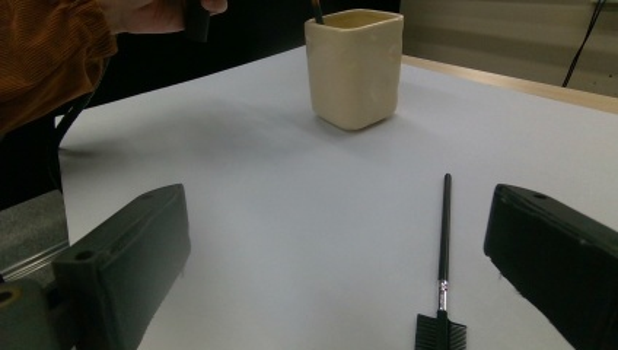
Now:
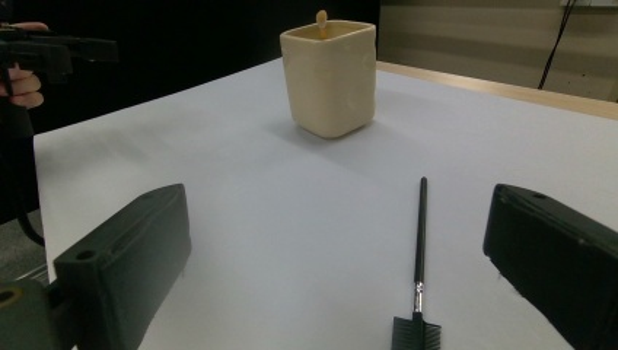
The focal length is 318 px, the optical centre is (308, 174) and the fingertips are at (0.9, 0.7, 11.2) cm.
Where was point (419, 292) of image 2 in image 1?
[443, 290]
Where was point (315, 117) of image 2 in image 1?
[336, 108]
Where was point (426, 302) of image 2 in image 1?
[450, 301]
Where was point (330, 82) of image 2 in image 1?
[354, 72]
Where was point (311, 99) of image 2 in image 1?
[333, 90]
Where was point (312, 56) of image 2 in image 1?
[337, 45]
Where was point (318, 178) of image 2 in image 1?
[338, 171]
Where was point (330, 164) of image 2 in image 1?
[349, 157]
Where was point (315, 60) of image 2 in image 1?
[340, 50]
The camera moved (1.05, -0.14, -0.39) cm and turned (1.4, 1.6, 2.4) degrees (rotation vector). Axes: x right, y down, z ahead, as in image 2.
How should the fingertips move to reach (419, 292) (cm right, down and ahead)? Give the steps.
In image 1: (443, 290)
Lens distortion: small
Corrected for the turn = (443, 290) rotated by (-1.4, -1.6, -2.4) degrees = (439, 292)
Parallax in x = 439 - 419 = 20 px
Pixels from centre = 439 - 308 = 131 px
Depth = (focal length * move right - pixels from centre * move ahead) / parallax = (318 * 1.05 - 131 * (-0.39)) / 20 = (333.9 - (-51.09)) / 20 = 384.99 / 20 = 19.2 cm
Right of the camera = (x - centre x) * depth / focal length = (419 - 308) * 19.2 / 318 = 6.7 cm
Down from the camera = (y - centre y) * depth / focal length = (292 - 174) * 19.2 / 318 = 7.1 cm
Offset = (right, down, depth) - fingertips = (6.7, 7.1, 19.2) - (0.9, 0.7, 11.2) = (5.8, 6.4, 8.0) cm
Is that point where the fingertips would close? no
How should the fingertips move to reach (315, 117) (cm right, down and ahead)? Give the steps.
In image 1: (336, 108)
Lens distortion: small
Corrected for the turn = (336, 108) rotated by (-1.4, -1.6, -2.4) degrees = (324, 115)
Parallax in x = 324 - 315 = 9 px, too small to triangulate
Depth ~ 34.9 cm
Right of the camera = (x - centre x) * depth / focal length = (315 - 308) * 34.9 / 318 = 0.8 cm
Down from the camera = (y - centre y) * depth / focal length = (117 - 174) * 34.9 / 318 = -6.3 cm
Offset = (right, down, depth) - fingertips = (0.8, -6.3, 34.9) - (0.9, 0.7, 11.2) = (-0.1, -7.0, 23.7) cm
Is that point where the fingertips would close? no
